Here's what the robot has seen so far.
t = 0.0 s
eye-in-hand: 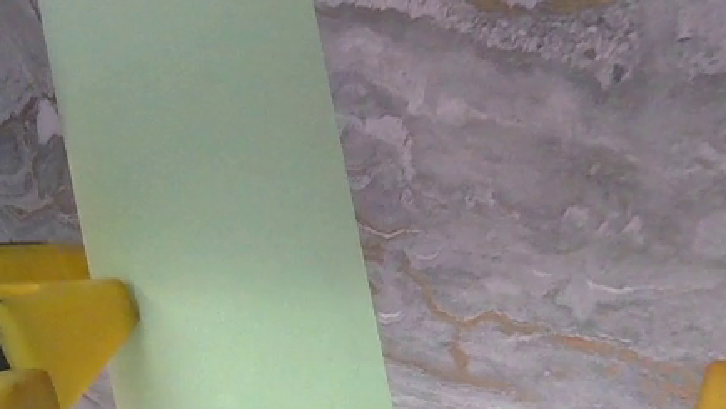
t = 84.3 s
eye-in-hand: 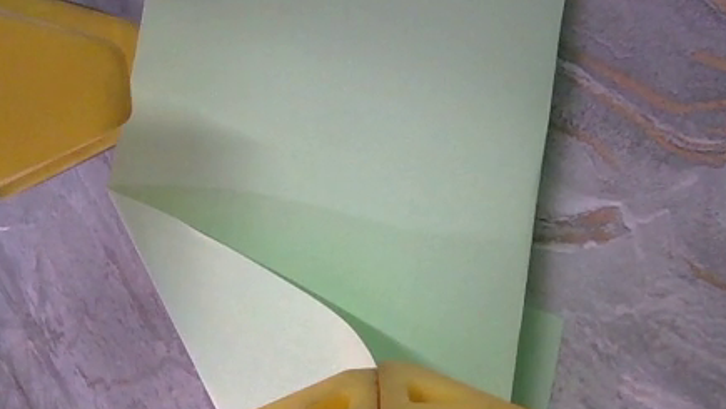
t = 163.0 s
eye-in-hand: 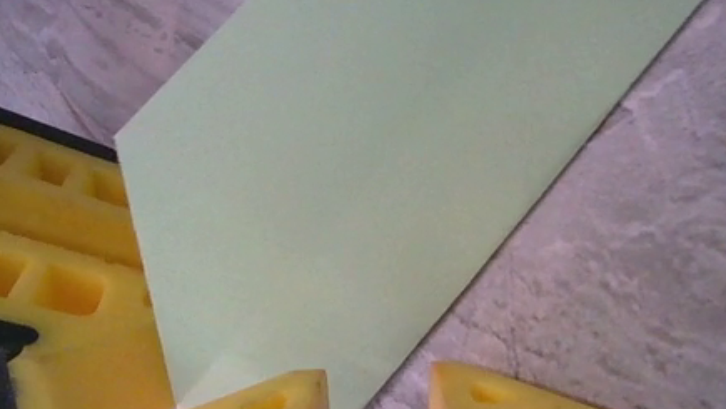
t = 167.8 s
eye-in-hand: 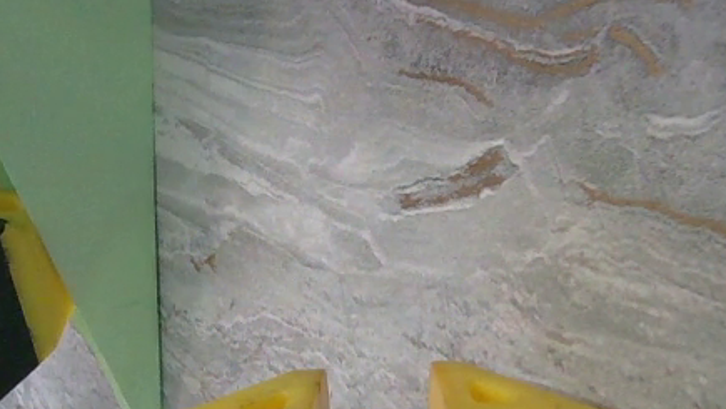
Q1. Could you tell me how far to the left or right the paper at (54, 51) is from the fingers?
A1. 73 mm left

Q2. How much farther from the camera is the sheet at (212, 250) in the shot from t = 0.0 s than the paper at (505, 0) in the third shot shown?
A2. 105 mm

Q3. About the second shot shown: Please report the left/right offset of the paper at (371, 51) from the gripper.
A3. 1 mm left

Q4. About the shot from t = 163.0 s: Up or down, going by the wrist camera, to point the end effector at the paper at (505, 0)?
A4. up

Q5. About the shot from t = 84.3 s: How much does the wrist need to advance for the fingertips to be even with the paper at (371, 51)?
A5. 62 mm

